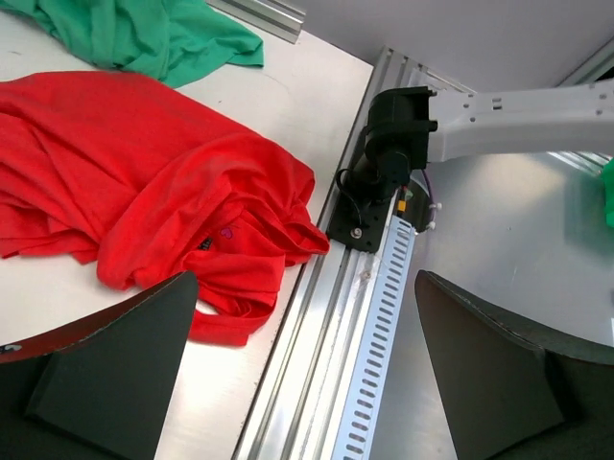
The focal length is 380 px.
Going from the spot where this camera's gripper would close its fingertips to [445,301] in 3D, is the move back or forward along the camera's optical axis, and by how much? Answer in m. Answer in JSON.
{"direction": "back", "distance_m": 0.031}

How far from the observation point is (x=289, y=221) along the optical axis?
0.42 meters

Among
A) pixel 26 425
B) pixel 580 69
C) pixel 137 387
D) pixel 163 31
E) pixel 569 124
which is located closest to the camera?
pixel 26 425

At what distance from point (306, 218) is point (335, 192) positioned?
0.261 feet

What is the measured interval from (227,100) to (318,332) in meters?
0.33

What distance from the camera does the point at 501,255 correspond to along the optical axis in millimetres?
547

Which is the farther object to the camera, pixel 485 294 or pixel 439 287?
pixel 485 294

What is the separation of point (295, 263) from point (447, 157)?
0.661 ft

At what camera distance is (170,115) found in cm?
44.5

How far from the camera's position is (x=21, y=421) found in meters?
0.06

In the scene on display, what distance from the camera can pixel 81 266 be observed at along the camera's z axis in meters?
0.37

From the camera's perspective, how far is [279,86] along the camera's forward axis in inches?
21.82

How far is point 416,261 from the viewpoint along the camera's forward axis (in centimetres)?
49.6

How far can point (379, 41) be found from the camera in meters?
0.66

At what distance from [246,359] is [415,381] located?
7.65 inches

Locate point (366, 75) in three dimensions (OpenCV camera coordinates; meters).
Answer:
(0.095, -0.268, 0.625)

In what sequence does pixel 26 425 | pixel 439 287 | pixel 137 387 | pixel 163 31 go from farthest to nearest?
pixel 163 31 > pixel 439 287 > pixel 137 387 > pixel 26 425

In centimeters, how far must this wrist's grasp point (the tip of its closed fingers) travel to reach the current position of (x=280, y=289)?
27.7

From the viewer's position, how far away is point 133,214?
1.200ft

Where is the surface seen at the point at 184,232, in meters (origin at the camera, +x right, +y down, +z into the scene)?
(-0.121, -0.004, 0.366)

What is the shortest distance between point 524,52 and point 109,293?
2.299ft

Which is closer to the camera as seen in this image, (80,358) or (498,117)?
(80,358)

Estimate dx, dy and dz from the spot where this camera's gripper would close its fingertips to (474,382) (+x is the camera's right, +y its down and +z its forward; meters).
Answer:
(0.045, 0.021, -0.052)

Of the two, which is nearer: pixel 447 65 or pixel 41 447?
pixel 41 447

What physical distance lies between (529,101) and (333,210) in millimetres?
241

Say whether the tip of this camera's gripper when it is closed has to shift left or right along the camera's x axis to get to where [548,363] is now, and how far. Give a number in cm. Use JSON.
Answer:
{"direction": "right", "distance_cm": 4.5}

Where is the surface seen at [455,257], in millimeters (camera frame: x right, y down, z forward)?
(201, 29, 518)
